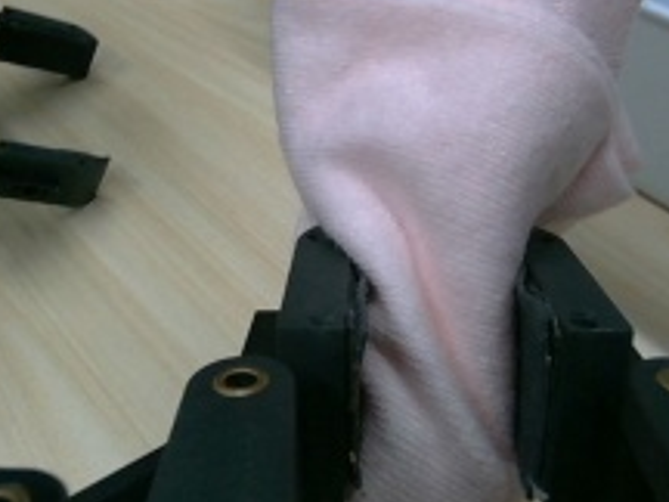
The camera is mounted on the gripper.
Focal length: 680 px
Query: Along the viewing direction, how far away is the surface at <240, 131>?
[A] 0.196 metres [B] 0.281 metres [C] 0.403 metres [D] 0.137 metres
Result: B
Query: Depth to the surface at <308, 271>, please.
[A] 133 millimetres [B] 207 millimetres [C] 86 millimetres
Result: C
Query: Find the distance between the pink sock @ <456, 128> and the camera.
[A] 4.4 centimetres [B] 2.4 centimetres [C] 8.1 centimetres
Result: C
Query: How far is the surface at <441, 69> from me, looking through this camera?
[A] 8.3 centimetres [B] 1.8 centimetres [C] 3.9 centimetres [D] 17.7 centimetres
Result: A
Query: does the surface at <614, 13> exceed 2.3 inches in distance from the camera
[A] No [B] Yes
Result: B
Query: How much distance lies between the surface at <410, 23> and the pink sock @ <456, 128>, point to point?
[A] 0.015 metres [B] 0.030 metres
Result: A
